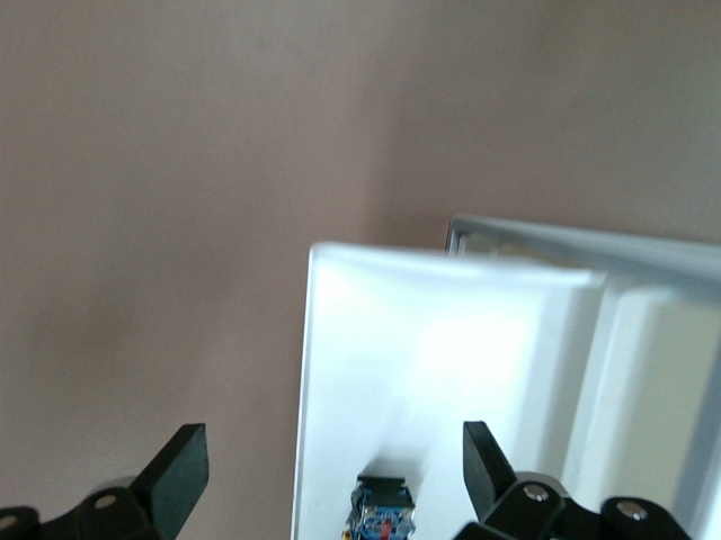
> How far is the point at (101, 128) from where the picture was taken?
About 0.350 metres.
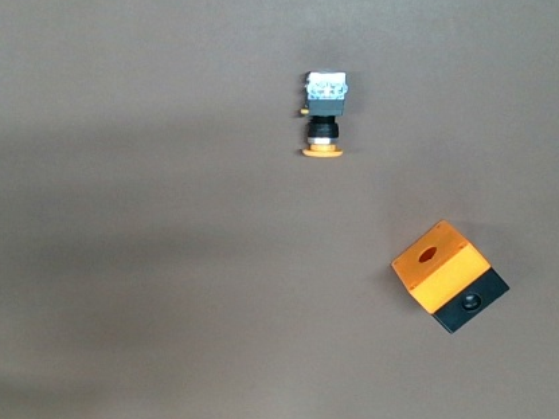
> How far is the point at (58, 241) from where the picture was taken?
About 0.537 metres.
